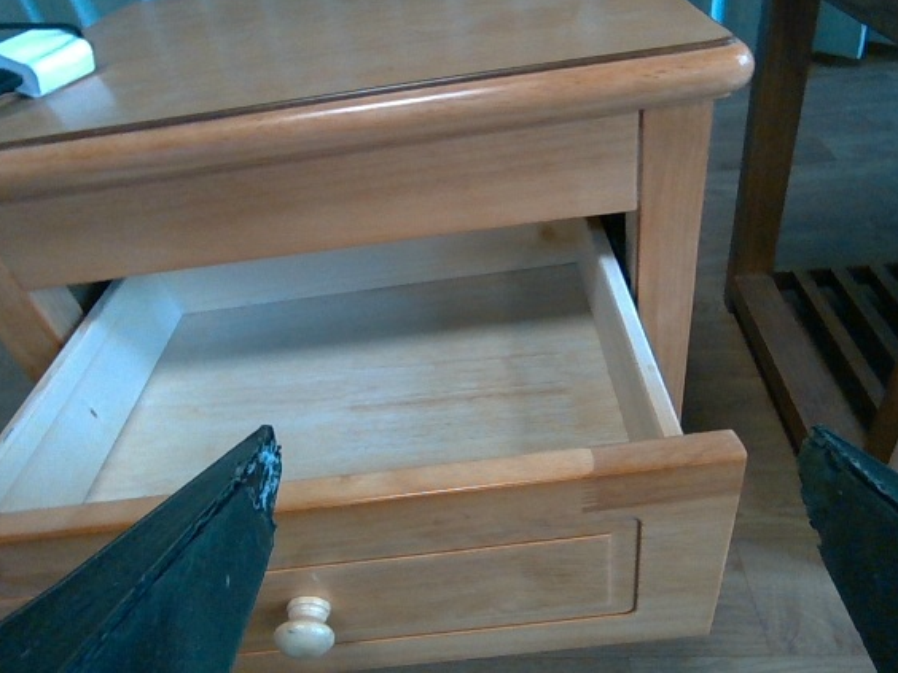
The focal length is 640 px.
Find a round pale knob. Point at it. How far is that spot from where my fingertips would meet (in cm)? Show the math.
Where the fingertips would meet: pixel (523, 441), depth ≈ 10.0 cm
Round pale knob: pixel (304, 629), depth ≈ 26.0 cm
Ahead = object depth − fingertip depth = 26.0 − 10.0 = 16.0 cm
Right of the fingertips ≈ -7.8 cm
Down from the fingertips ≈ 11.4 cm
Total distance = √(ahead² + right² + down²) = √(16.0² + (-7.8)² + 11.4²) = 21.1 cm
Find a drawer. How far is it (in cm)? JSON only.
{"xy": [362, 385], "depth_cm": 43.3}
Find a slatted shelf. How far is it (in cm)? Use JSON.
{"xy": [816, 350], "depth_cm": 73.1}
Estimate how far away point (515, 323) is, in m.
0.459
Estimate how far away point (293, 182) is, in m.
0.338
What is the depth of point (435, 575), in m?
0.267
